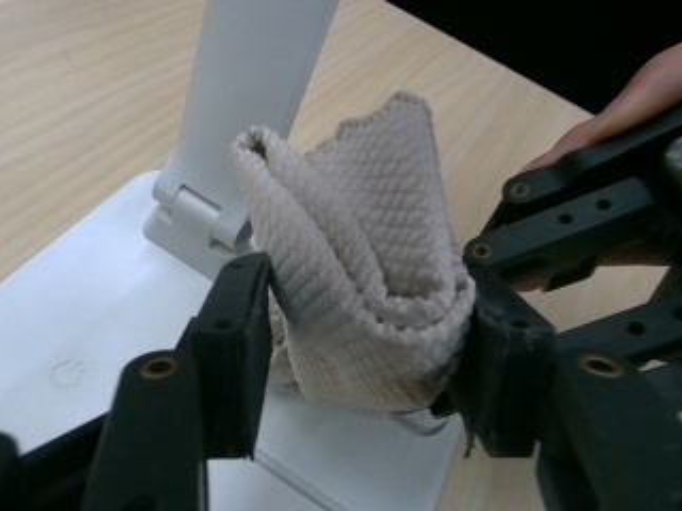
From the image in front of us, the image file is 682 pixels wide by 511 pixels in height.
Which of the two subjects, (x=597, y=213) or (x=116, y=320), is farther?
(x=116, y=320)

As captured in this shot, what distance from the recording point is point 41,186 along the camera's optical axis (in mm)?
205

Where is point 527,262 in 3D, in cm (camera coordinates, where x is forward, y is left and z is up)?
(13.9, -5.4, -0.2)

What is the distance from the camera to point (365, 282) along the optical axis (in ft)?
0.29

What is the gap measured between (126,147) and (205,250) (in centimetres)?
10.0

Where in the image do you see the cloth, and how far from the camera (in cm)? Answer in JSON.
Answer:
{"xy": [363, 265], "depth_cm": 8.9}

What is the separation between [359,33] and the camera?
0.39 m

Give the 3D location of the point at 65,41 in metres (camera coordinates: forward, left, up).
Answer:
(0.272, 0.169, 0.132)

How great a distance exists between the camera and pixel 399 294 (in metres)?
0.09

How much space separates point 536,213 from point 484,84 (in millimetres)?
290

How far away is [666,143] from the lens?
5.21 inches

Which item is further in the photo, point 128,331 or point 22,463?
point 128,331

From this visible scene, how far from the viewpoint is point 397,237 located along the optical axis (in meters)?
0.09

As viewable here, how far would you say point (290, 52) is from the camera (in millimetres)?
136

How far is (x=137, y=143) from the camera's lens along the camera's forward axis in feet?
0.78

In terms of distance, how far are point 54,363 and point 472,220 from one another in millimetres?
225

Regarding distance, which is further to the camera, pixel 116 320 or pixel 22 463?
pixel 116 320
